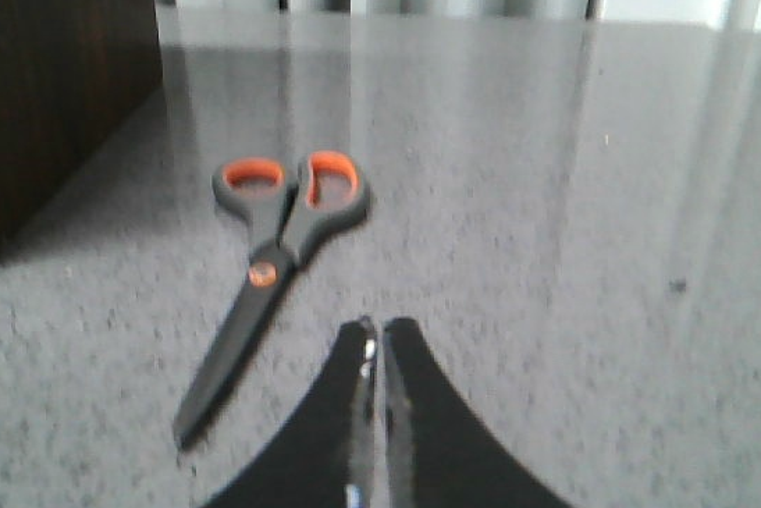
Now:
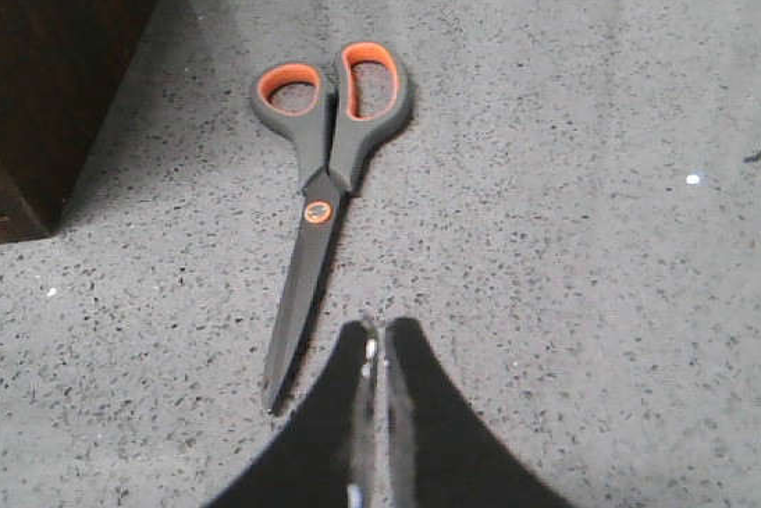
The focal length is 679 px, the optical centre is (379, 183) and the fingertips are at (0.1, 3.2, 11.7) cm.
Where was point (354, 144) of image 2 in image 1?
[308, 227]
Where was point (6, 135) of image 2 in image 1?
out of view
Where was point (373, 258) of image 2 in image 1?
[310, 323]
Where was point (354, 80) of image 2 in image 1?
[315, 178]
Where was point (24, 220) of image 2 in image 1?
out of view
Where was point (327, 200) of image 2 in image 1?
[274, 267]
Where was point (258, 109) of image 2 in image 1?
[218, 190]
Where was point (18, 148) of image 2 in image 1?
out of view
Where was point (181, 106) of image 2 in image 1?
[143, 183]
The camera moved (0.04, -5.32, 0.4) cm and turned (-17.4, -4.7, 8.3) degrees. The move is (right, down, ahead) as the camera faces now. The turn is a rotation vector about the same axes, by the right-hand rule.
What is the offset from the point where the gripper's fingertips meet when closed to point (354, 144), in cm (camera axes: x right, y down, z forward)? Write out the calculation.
In image 1: (308, 227)
Lens distortion: small
With the camera's turn undone = (308, 227) rotated by (17.4, 4.7, -8.3) degrees = (355, 25)
Shift in y = 25 - 144 = -119 px
Pixels from centre = 25 - 183 = -158 px
Depth = (focal length * move down - pixels from centre * move ahead) / shift = (679 * (-5.32) - (-158) * 0.4) / (-119) = (-3612.28 - (-63.2)) / (-119) = -3549.08 / (-119) = 29.8 cm
Right of the camera = (x - centre x) * depth / focal length = (354 - 379) * 29.8 / 679 = -1.1 cm
Down from the camera = (y - centre y) * depth / focal length = (144 - 183) * 29.8 / 679 = -1.7 cm
From the fingertips = (right, down, depth) - fingertips = (-1.1, -1.7, 29.8) - (0.1, 3.2, 11.7) = (-1.2, -4.9, 18.1) cm
Between the fingers? no
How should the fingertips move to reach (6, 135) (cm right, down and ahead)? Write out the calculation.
In image 1: out of view, so can't triangulate
Estimated depth: about 26.5 cm
Right of the camera: about -14.4 cm
Down from the camera: about -1.8 cm
From the fingertips = (right, down, depth) - fingertips = (-14.4, -1.8, 26.5) - (0.1, 3.2, 11.7) = (-14.5, -5.0, 14.8) cm
Between the fingers? no
